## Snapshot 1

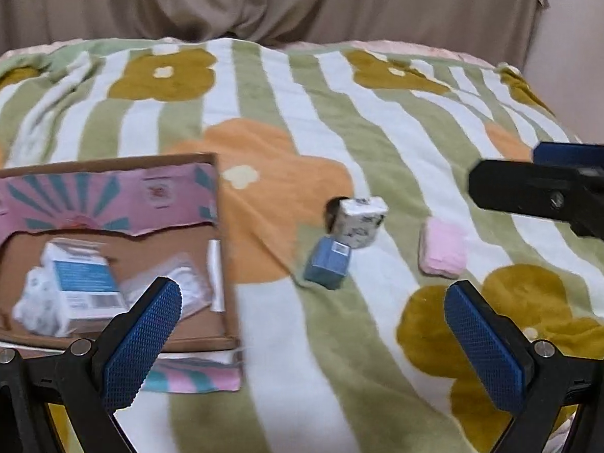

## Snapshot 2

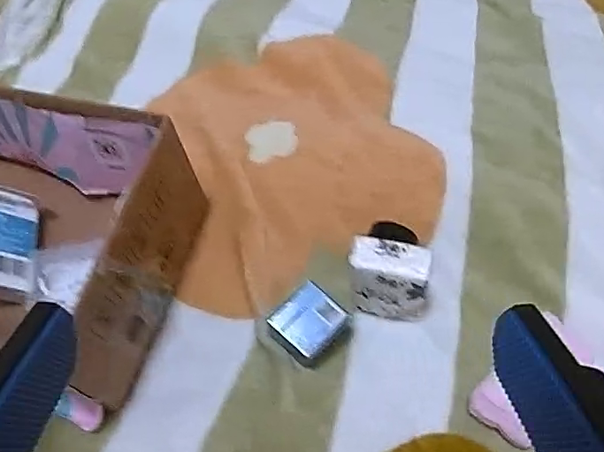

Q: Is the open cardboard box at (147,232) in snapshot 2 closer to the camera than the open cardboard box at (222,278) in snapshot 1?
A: no
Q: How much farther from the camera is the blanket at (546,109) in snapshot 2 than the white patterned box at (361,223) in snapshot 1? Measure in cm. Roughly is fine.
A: 7
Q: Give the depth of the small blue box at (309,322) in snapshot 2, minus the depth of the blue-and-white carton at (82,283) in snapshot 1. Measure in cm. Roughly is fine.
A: 10
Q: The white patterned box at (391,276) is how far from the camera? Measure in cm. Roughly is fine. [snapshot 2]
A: 30
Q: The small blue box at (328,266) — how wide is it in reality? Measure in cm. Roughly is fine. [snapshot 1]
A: 4
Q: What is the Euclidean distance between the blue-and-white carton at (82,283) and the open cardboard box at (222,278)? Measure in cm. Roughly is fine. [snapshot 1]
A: 14
